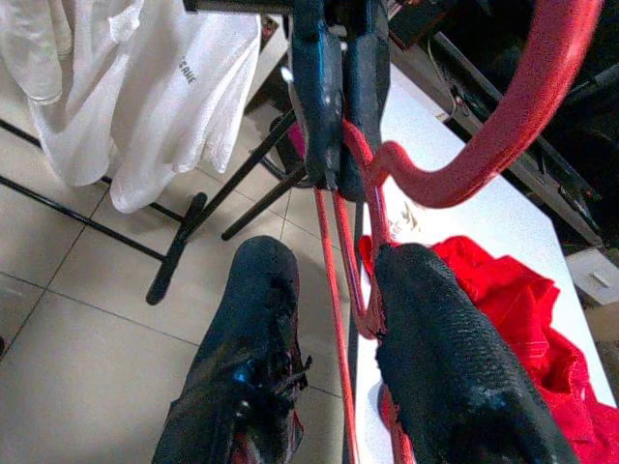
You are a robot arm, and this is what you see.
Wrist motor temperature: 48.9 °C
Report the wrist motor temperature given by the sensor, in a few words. 48.9 °C
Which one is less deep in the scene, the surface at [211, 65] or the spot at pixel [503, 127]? The spot at pixel [503, 127].
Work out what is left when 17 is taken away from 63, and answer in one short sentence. Taking 17 away from 63 leaves 46.
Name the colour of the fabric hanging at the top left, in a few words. White
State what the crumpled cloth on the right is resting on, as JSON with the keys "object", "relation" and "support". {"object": "crumpled red cloth", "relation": "on", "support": "white table"}
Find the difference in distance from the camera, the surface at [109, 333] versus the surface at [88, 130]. Roughly 14.5 centimeters.
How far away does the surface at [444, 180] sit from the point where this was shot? Roughly 7.2 centimeters.
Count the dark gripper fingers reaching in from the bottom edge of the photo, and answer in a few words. Two fingers
